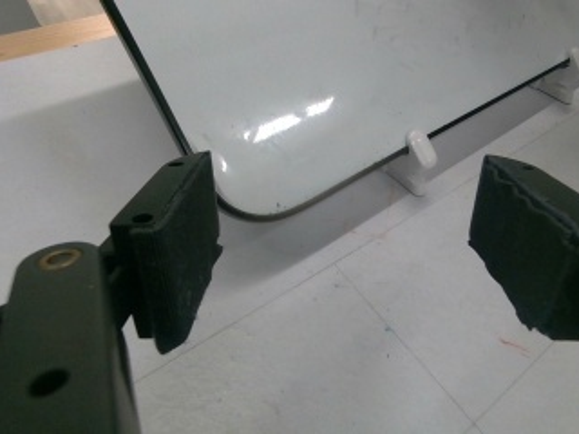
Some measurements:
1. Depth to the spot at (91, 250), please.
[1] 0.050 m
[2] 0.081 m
2
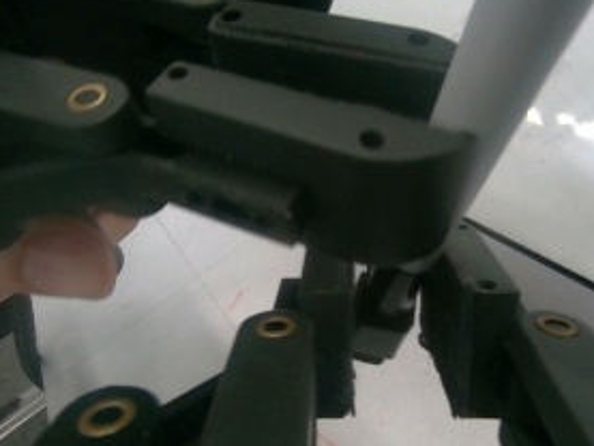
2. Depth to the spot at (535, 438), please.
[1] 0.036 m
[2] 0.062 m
2
